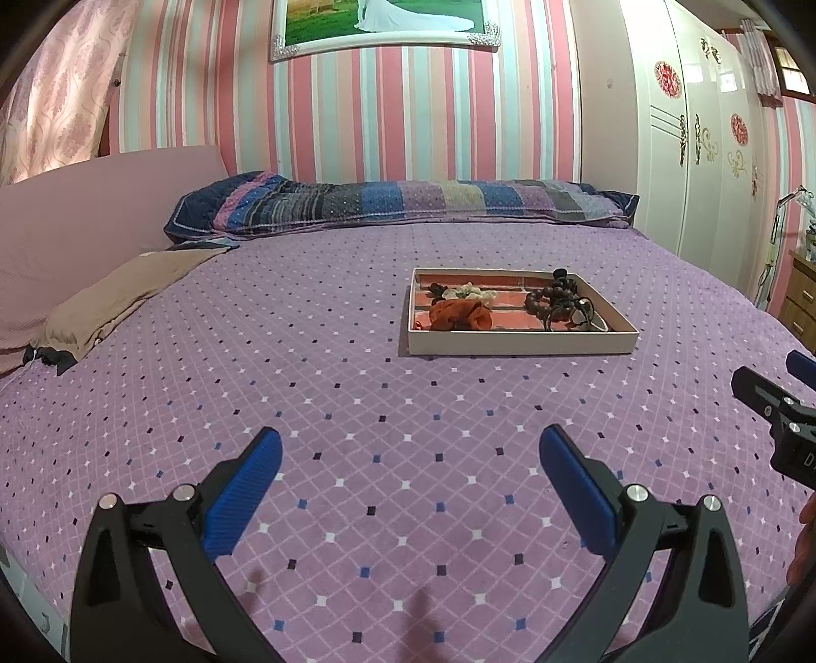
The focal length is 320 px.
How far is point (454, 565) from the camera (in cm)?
16.9
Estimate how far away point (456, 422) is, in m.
0.290
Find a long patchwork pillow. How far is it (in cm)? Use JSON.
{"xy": [248, 205], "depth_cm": 119.5}
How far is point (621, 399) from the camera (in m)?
0.293
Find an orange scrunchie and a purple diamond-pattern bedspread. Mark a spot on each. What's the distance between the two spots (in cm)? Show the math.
Orange scrunchie: at (468, 314), depth ≈ 37.2 cm
Purple diamond-pattern bedspread: at (412, 530), depth ≈ 19.5 cm
Difference in the image plane ≈ 17.9 cm
Depth difference = 37.2 - 19.5 = 17.7 cm
Total distance = √(difference in the image plane² + depth difference²) = √(17.9² + 17.7²) = 25.2 cm
